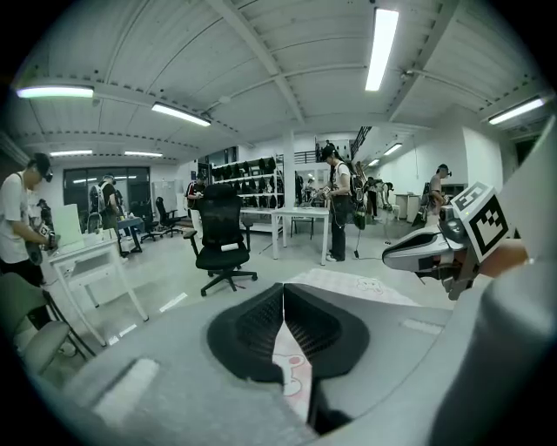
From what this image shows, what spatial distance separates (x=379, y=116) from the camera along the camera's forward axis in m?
1.99

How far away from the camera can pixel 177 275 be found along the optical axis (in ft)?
4.78

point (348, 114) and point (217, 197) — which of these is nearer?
point (217, 197)

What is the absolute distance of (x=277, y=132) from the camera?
9.815 feet

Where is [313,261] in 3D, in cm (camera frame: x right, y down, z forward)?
(50.2, 61.2, 188.7)

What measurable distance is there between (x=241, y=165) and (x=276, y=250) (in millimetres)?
2229

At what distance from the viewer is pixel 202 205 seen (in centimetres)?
133.6

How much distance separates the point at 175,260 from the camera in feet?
6.14

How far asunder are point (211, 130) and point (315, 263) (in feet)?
13.02

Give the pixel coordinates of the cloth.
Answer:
[292,370]

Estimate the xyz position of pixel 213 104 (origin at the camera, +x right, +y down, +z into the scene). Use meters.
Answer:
(-1.286, -2.247, 1.893)

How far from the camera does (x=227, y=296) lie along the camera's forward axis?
1.19m

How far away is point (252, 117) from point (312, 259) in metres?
3.25

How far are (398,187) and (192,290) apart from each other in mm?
6211

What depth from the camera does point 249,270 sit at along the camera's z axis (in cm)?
168.9

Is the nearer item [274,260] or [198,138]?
[274,260]

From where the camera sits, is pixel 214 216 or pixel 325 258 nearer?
pixel 214 216

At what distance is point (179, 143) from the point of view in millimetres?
3209
